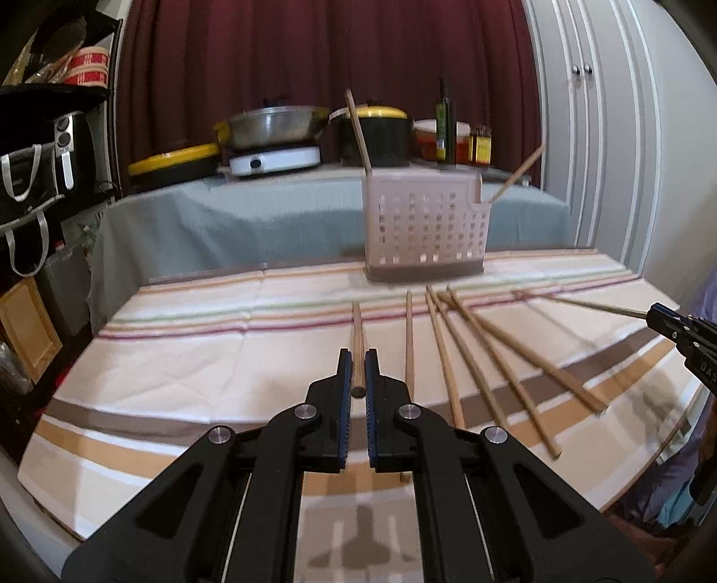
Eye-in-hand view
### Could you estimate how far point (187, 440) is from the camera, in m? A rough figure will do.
0.16 m

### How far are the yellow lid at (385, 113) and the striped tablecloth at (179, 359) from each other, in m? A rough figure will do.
0.70 m

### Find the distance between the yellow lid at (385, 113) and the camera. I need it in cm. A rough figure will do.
61 cm

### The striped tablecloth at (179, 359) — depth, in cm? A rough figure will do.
25 cm

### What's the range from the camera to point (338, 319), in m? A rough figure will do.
0.31 m

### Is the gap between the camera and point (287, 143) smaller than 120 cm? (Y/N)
Y

